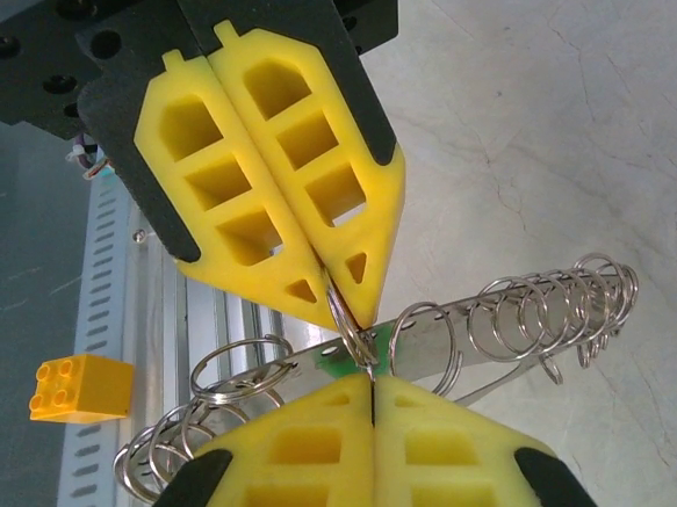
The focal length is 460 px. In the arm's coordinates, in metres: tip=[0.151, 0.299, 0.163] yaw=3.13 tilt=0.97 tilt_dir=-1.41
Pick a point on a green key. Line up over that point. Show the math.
Green key: pixel (338, 359)
Going straight down, the gripper lands at: (448, 442)
Error right in the image ~ -0.011 m
Error up in the image ~ 0.011 m
Image right, in the arm's axes = (cos(yaw), sin(yaw)) = (cos(3.13), sin(3.13)) = (-1.000, 0.012)
Image up, in the arm's axes = (-sin(yaw), cos(yaw)) = (-0.012, -1.000)
Move = error right * image right + error up * image up = -0.011 * (-1.000, 0.012) + 0.011 * (-0.012, -1.000) = (0.011, -0.011) m
Goal = tip + move = (0.151, 0.299) + (0.011, -0.011) = (0.162, 0.288) m
Length of the move = sqrt(0.011**2 + (-0.011)**2) = 0.016 m
Already lined up (within 0.02 m)? 0.016 < 0.02, so yes
